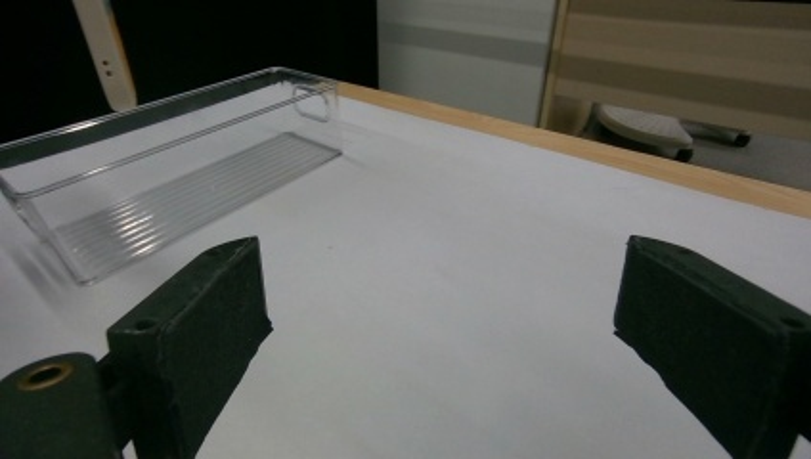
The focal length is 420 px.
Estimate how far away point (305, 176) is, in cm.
39.3
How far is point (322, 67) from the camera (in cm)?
140.7
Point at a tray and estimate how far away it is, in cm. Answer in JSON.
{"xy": [117, 182], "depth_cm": 30.1}
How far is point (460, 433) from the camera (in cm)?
19.3
